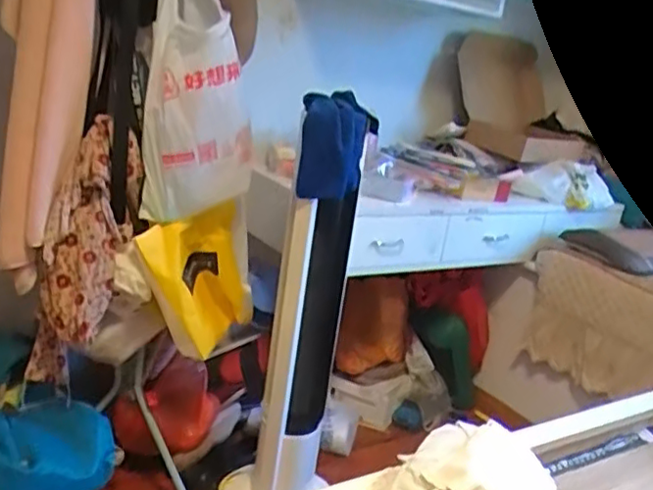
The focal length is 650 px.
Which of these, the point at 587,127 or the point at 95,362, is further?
the point at 587,127

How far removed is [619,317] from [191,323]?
1229mm

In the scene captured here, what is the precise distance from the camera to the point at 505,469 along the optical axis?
105.6 centimetres

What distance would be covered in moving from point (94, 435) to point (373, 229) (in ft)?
2.739

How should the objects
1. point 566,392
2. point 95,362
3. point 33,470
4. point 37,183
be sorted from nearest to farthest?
point 37,183, point 33,470, point 95,362, point 566,392

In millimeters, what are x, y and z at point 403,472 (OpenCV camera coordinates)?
(124, 367, 1040)

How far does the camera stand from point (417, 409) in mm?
2219

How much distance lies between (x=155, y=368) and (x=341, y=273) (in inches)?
20.42

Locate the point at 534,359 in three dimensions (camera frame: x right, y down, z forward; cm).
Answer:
(66.6, 36.5, 206.1)

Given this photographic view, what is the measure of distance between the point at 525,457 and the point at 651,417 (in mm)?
581

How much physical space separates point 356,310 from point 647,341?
0.837 meters

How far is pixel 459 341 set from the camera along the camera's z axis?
7.306ft

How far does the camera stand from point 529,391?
7.090ft

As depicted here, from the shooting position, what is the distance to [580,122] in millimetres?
2546

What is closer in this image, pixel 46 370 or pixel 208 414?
pixel 46 370

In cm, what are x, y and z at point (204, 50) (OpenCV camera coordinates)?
(-24.5, -39.1, 129.5)

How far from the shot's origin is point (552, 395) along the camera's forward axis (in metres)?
2.084

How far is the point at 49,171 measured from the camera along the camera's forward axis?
1.301 m

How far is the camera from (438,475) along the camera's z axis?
3.297 ft

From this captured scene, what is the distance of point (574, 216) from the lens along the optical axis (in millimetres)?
2189

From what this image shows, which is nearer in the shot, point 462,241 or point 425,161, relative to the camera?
point 462,241

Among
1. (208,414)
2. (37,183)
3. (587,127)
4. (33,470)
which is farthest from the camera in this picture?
(587,127)

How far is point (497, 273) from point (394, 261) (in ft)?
1.622
